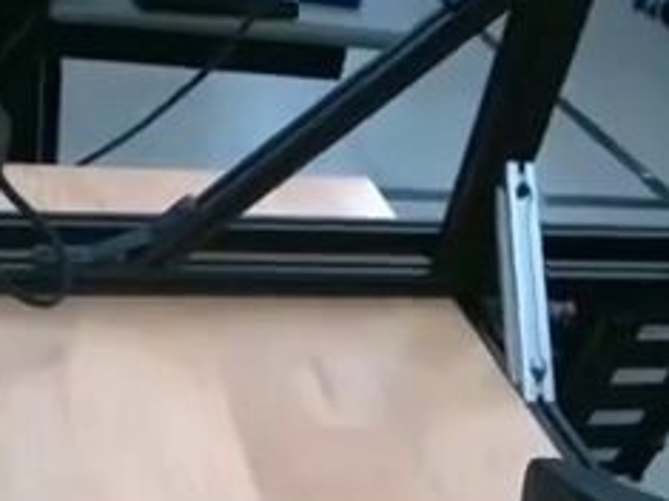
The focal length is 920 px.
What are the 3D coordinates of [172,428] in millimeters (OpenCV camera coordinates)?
(-88, 97, 492)

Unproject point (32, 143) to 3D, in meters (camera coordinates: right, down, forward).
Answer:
(-0.315, -0.113, 0.937)

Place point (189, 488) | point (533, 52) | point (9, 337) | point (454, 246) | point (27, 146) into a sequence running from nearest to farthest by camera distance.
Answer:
point (189, 488) < point (9, 337) < point (533, 52) < point (454, 246) < point (27, 146)

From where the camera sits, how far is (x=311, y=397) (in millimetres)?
544

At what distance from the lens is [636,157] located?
3200 mm

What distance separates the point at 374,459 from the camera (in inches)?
20.10

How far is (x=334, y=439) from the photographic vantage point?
1.695 feet

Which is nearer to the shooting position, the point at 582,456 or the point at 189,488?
the point at 189,488

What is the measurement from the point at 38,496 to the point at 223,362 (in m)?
0.15

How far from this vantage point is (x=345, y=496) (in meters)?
0.48

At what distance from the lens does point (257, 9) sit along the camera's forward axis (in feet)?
2.94

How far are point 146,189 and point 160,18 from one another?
240 millimetres

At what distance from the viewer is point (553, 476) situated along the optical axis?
105 millimetres

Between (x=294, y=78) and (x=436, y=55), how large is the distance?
0.39m

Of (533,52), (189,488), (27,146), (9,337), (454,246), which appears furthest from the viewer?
(27,146)

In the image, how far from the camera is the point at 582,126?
338.1 cm

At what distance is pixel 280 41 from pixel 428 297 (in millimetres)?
359

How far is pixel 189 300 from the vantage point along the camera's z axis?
60.0 centimetres

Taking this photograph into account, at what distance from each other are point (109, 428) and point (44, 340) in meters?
0.09

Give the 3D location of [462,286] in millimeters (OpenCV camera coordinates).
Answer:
(84, 26, 668)

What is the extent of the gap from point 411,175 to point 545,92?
2.16 metres

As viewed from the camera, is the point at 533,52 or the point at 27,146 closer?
the point at 533,52

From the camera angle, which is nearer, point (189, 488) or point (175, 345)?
point (189, 488)
